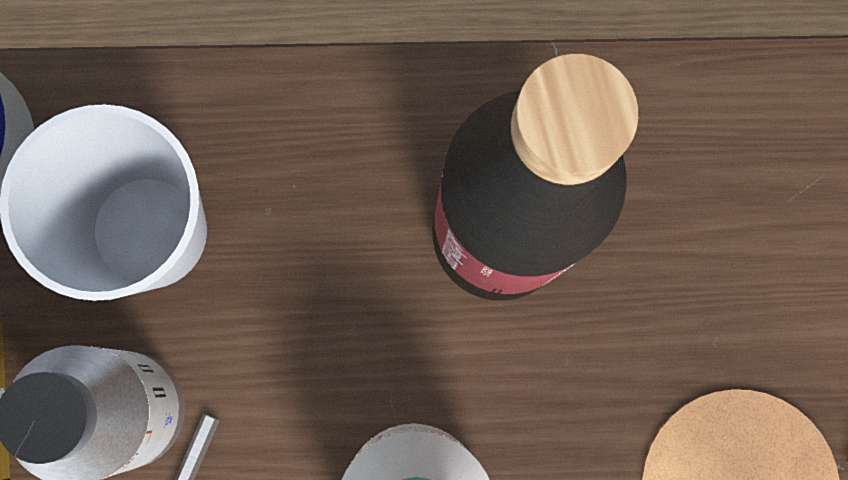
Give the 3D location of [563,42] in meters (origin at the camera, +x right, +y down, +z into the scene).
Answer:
(0.063, -0.090, 0.528)

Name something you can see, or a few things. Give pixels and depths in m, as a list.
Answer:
- bottle [535,178]: 0.309 m

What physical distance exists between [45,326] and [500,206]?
25.1cm

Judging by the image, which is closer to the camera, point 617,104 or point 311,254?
point 617,104

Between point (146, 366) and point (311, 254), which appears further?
point (311, 254)

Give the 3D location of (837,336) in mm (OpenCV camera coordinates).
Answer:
(182, 43, 514)

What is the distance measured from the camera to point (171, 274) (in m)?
0.452

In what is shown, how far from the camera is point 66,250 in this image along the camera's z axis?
472 millimetres

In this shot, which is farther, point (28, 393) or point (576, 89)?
point (28, 393)

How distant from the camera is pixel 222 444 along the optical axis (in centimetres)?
50.3

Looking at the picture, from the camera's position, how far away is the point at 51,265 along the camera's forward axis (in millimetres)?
444

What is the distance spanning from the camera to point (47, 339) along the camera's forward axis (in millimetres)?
507

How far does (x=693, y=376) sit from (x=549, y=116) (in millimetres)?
256

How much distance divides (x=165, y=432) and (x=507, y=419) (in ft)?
0.477

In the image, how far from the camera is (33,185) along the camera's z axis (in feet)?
1.468

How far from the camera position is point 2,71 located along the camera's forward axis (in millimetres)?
521

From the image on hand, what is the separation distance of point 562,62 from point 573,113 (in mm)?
13

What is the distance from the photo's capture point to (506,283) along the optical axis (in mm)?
429
